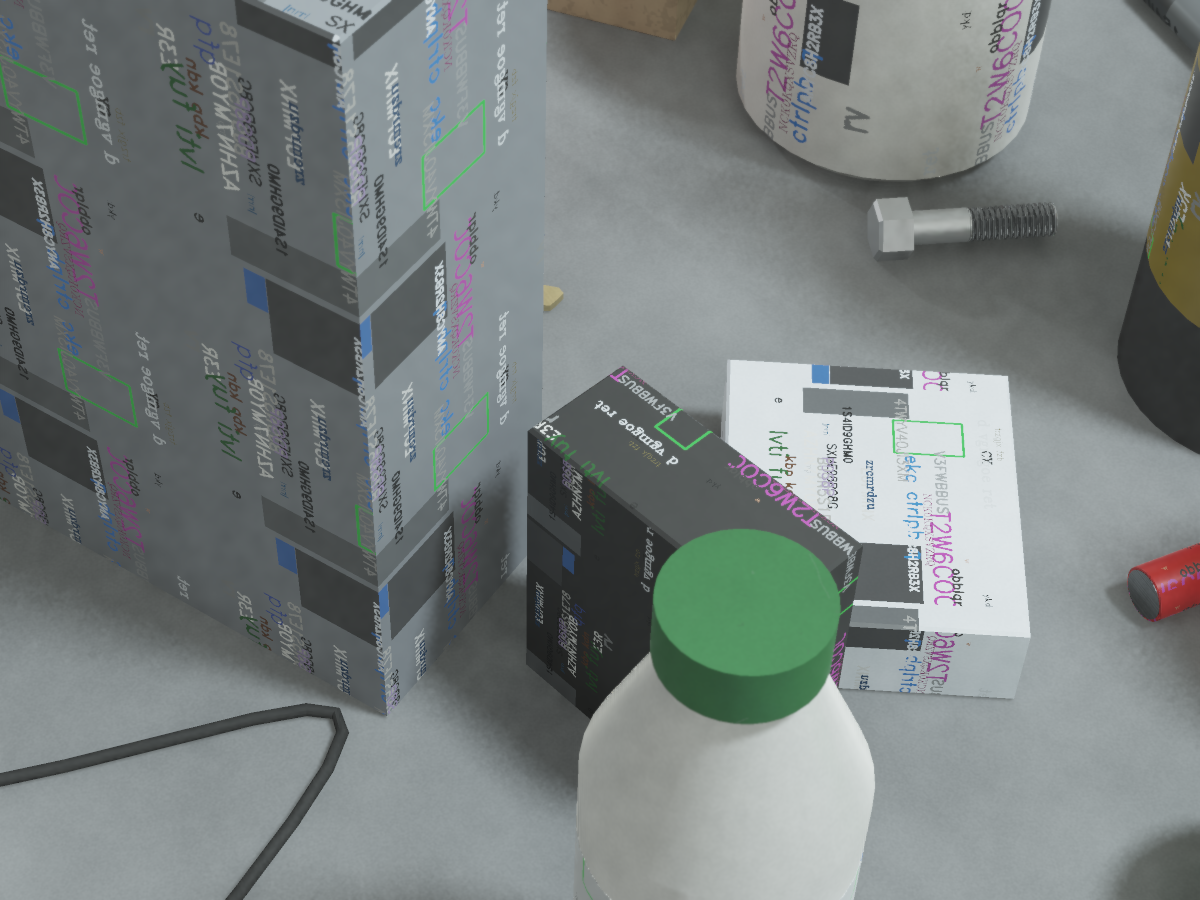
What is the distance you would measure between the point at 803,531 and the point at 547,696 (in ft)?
0.33

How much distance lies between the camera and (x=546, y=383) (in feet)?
2.03

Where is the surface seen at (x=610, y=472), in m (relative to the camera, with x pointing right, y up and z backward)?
(0.002, -0.005, -0.485)

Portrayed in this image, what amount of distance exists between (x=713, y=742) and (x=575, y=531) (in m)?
0.13

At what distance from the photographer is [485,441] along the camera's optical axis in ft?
1.72

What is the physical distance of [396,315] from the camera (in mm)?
459

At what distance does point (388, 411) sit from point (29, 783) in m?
0.13

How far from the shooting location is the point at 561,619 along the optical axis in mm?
529

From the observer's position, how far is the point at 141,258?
1.563 feet

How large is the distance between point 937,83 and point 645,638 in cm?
21.7

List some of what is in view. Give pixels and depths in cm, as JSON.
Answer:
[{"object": "bolt", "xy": [951, 225], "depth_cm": 64.9}]

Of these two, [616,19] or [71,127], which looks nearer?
[71,127]

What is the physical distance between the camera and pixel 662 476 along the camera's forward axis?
19.09 inches

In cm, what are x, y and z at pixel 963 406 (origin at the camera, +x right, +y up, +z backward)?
(9.2, 1.1, -58.2)

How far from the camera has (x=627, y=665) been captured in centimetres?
51.6

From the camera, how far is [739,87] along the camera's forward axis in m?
0.69

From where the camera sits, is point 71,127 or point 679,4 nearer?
point 71,127

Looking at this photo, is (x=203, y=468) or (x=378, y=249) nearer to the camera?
(x=378, y=249)
